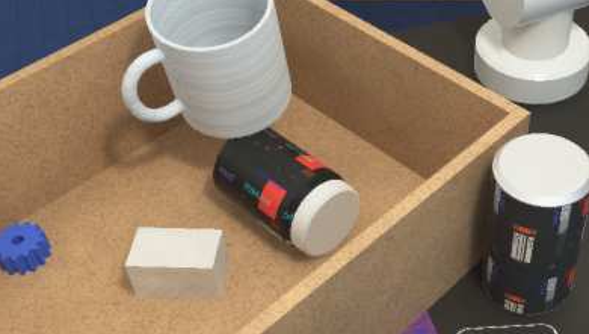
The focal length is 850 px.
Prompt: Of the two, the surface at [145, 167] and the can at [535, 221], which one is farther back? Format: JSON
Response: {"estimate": "surface at [145, 167]"}

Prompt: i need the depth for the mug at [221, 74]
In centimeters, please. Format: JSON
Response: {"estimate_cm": 59.5}

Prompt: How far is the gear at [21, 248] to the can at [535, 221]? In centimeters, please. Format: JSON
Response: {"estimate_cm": 37.4}

